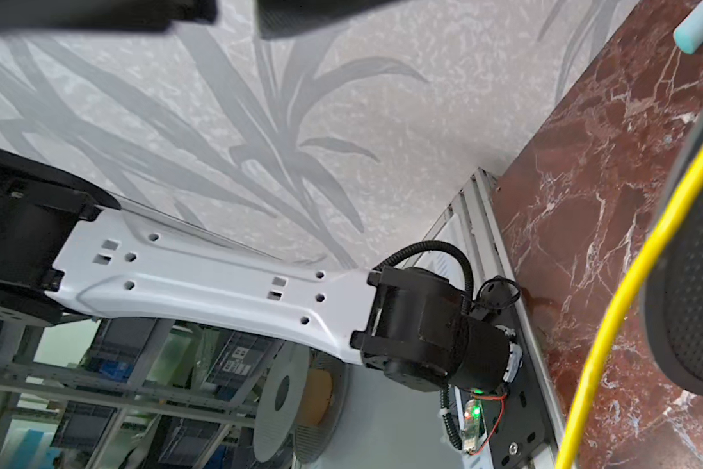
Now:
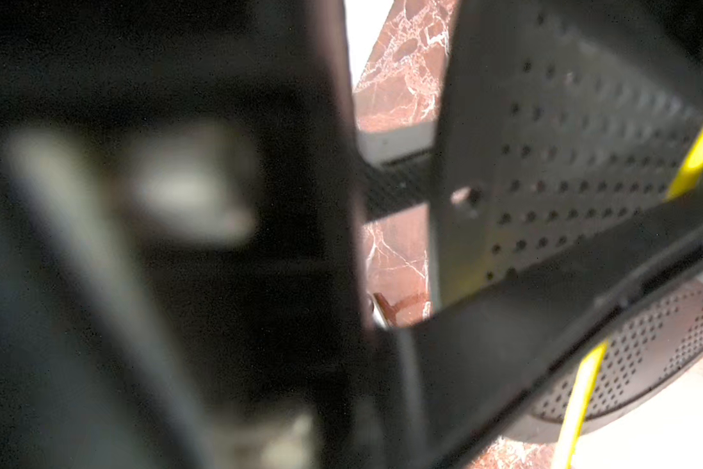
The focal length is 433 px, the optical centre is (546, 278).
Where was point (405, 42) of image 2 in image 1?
[591, 98]
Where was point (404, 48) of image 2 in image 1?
[589, 102]
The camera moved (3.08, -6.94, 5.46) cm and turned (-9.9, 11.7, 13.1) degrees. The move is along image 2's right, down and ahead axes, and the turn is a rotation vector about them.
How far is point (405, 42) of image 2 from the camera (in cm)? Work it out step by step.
Match in image 1: (591, 98)
Lens distortion: small, but non-square pixels can throw off triangulation
Estimated depth: about 40.9 cm
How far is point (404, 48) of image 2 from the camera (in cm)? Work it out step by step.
Match in image 1: (589, 102)
Lens distortion: small, but non-square pixels can throw off triangulation
Estimated depth: about 41.0 cm
